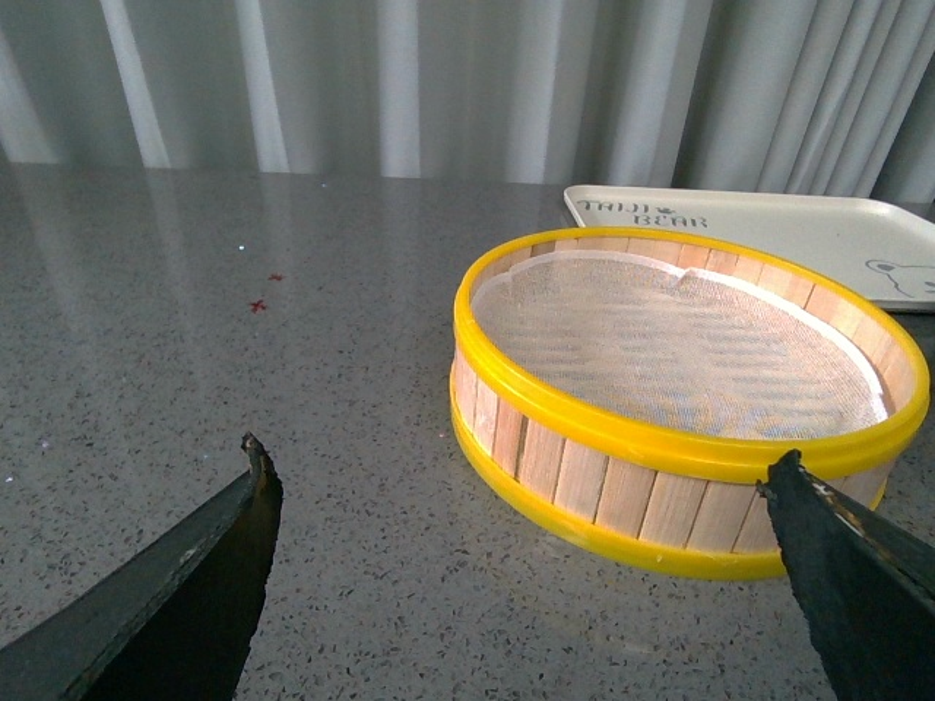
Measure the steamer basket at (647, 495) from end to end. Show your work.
Actual size ~ 17.8 cm
Edges: (457, 348), (896, 457)
Size in pixels = sqrt((896 - 457)**2 + (457 - 348)**2) = 452 px
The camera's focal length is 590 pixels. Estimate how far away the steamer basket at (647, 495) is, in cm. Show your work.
Distance from the camera = focal length * actual size / size in pixels = 590 * 17.8 / 452 = 23.2 cm
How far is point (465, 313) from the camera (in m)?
0.272
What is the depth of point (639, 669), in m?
0.197
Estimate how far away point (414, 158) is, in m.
0.697
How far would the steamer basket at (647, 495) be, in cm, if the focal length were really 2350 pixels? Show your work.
Distance from the camera = focal length * actual size / size in pixels = 2350 * 17.8 / 452 = 92.5 cm
